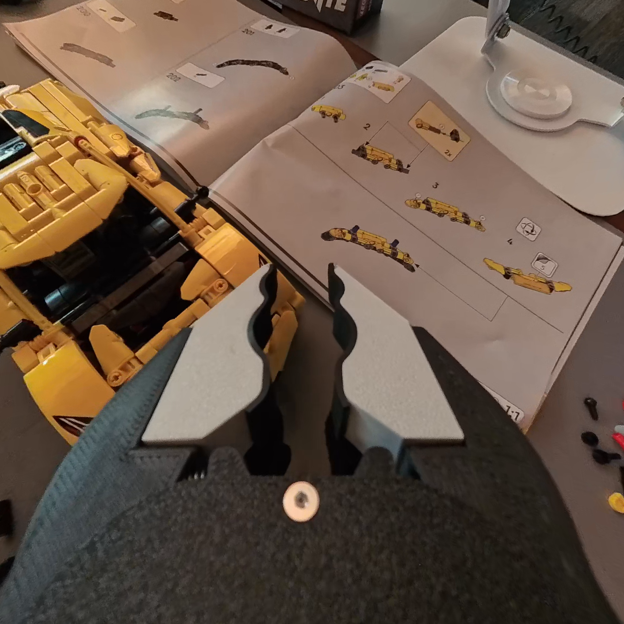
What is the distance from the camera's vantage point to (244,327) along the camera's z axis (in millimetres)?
94

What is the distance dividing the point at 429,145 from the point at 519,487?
0.245 metres

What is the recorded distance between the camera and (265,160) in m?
0.214

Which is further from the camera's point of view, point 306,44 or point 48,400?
point 306,44

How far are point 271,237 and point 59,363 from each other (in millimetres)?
132

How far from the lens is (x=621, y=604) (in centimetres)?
15.9

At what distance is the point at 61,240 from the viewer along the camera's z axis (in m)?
0.131

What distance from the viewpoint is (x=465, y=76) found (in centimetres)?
27.2

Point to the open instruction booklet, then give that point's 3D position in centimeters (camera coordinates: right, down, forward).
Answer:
[392,213], at (5.9, -7.4, 21.7)

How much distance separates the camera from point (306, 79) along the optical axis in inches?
9.38

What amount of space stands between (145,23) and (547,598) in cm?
44.1

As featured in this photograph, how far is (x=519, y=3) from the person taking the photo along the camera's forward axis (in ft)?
4.836

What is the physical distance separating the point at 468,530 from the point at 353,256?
0.568ft

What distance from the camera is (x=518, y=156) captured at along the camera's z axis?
0.245 metres

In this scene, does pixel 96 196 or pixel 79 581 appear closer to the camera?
pixel 79 581

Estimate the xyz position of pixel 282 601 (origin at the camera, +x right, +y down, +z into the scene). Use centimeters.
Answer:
(-0.4, 3.9, 4.2)

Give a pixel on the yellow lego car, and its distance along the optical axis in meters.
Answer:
[70,232], 0.132 meters

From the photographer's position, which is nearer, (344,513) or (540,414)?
(344,513)

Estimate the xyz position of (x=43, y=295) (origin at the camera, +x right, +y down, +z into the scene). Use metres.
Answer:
(-0.141, -0.010, 0.151)
